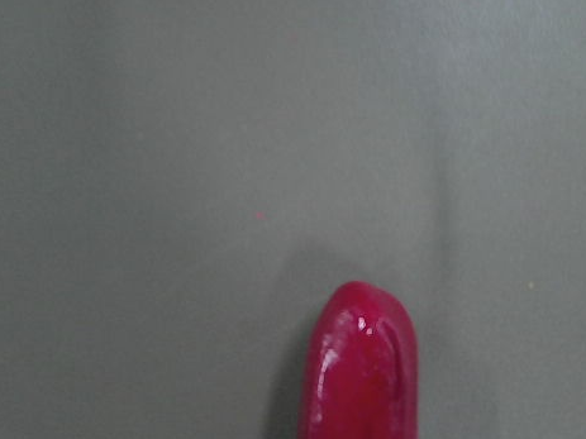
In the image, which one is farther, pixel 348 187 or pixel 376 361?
pixel 348 187

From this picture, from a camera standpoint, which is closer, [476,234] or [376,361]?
[376,361]

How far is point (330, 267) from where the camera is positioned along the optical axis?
0.557 feet

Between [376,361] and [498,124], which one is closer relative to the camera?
[376,361]

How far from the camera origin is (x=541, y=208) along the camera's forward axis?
0.171 m

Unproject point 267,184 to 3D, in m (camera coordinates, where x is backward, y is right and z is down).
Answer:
(-0.172, -0.007, -0.010)

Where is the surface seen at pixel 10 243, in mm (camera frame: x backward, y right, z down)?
(-170, -80, 7)

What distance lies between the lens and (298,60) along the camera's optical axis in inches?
6.88

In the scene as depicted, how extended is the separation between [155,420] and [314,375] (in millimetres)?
51

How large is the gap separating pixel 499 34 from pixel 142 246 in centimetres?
12.3

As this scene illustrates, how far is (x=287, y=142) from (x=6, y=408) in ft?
0.356

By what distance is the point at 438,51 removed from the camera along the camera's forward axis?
0.175 m

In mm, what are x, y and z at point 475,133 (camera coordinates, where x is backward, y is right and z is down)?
(-173, 54, -26)

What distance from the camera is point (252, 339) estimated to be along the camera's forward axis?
0.168 meters

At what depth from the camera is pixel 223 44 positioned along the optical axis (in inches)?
6.89

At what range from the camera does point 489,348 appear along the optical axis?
0.551ft

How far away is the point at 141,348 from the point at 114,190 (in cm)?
4.6

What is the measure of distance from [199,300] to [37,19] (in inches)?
3.74

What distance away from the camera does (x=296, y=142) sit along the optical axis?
173 mm

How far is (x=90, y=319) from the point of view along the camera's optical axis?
0.169 m

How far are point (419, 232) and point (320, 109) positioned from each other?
46 millimetres
